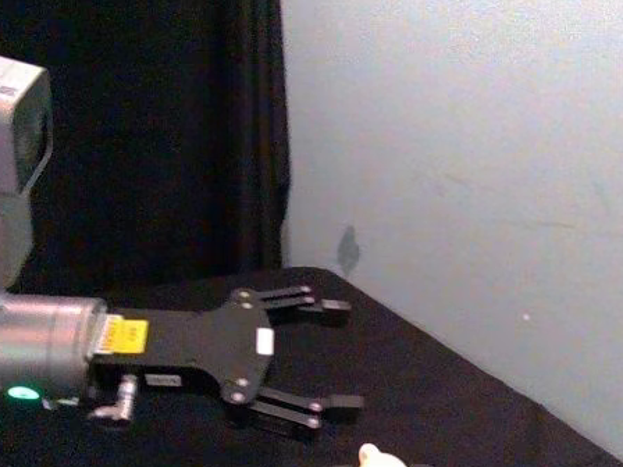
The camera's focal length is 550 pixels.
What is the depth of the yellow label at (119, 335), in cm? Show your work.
True span ≈ 2.4 cm
Endpoints: (103, 333), (146, 340)
Span in the image = √((146 - 103)² + (340 - 333)²) = 44 px
Depth = focal length × true span / span in the image = 550 × 2.4 / 44 = 30.0 cm
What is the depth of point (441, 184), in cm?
59.1
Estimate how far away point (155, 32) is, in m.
0.792
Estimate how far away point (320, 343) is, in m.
0.620
